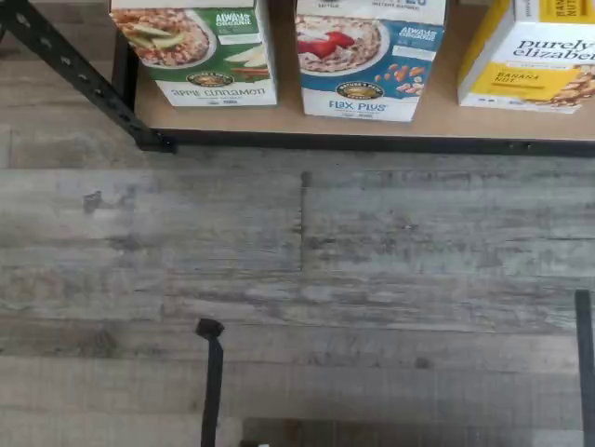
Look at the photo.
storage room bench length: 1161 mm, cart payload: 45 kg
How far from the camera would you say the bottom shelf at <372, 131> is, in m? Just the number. 0.66
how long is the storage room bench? 1161 mm
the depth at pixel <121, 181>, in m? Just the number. 0.75
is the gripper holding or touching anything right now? No, nothing
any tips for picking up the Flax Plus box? Grip it gently by its sides so the cardboard doesn't get crushed.
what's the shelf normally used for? It's used to store and display goods.
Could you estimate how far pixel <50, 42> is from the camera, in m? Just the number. 0.47
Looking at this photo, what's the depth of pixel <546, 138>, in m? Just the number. 0.65
